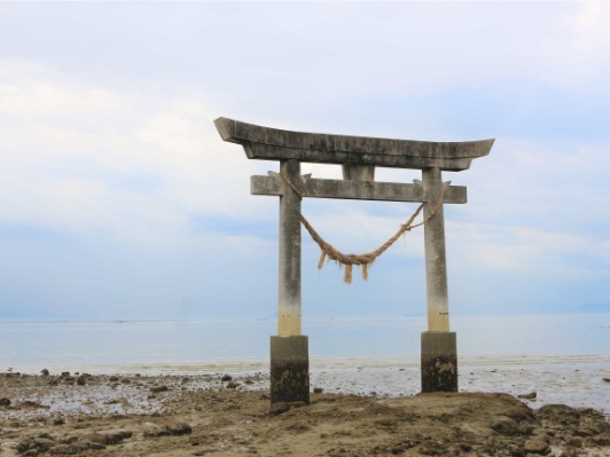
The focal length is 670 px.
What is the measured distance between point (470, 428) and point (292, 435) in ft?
8.31

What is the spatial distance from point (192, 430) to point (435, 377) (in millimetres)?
4763

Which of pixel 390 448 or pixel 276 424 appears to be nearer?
pixel 390 448

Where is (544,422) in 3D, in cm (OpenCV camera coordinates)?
(408, 331, 1137)

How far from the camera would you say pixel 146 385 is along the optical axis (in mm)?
19974

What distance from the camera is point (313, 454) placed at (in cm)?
813

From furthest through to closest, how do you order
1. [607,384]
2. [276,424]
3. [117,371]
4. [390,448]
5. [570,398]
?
[117,371] > [607,384] > [570,398] > [276,424] > [390,448]

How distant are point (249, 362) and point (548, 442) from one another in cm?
2457

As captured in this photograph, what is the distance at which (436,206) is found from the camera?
42.9 ft

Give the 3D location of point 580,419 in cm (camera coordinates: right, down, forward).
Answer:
(487, 338, 1175)

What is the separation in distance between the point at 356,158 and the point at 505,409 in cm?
516

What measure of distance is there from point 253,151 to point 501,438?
6066 mm

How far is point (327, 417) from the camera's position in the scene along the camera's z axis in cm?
1000

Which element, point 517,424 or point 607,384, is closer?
point 517,424

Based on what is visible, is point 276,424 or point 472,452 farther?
point 276,424

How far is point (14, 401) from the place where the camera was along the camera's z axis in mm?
15923

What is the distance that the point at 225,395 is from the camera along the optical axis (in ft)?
54.4

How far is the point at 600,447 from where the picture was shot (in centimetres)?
942

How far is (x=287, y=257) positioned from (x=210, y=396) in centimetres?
628

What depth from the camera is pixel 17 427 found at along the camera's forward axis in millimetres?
11374

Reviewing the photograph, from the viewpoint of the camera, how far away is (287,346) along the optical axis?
1145 centimetres

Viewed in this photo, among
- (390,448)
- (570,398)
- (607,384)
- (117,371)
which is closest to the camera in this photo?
(390,448)

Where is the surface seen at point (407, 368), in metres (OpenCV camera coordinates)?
(4.18, 5.69, 27.15)
